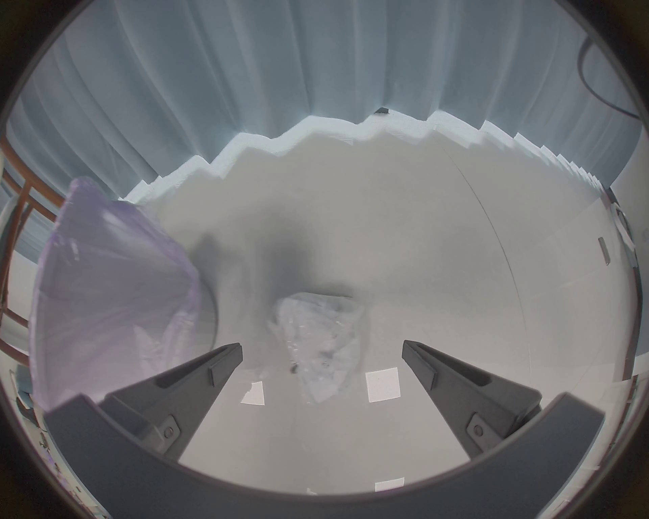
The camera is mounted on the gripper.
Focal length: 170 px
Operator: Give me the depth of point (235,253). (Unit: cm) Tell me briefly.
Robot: Point (235,253) is at a depth of 28.7 cm.
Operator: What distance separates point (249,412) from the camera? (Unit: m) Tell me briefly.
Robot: The distance between the lens and point (249,412) is 0.187 m.
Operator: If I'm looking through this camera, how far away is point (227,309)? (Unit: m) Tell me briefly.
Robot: The camera sees point (227,309) at a depth of 0.250 m.
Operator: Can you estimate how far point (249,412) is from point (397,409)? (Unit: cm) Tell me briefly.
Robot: A straight line from point (397,409) to point (249,412) would be 20.4 cm long.
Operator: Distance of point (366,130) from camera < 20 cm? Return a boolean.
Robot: false
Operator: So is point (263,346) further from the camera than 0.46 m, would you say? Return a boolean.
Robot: false
